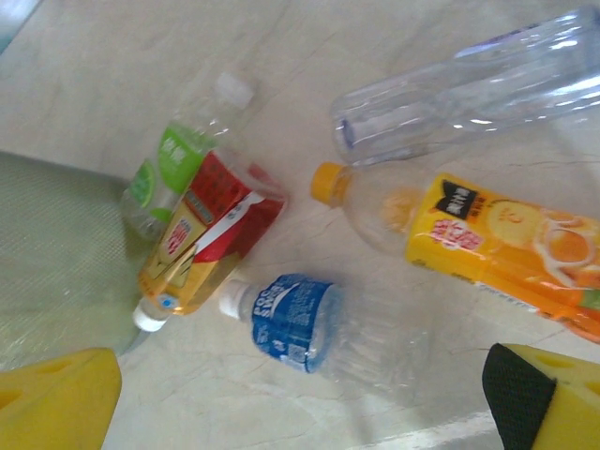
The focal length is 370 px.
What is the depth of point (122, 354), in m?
0.412
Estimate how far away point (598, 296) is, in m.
0.177
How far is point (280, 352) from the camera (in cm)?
25.7
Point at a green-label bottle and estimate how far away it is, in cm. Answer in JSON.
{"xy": [173, 155], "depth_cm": 31.0}
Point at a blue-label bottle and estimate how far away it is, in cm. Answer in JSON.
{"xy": [300, 319], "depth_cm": 25.0}
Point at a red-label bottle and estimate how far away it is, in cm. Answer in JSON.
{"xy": [211, 230], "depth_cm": 28.1}
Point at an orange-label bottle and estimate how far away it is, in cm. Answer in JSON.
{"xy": [487, 248], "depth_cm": 20.1}
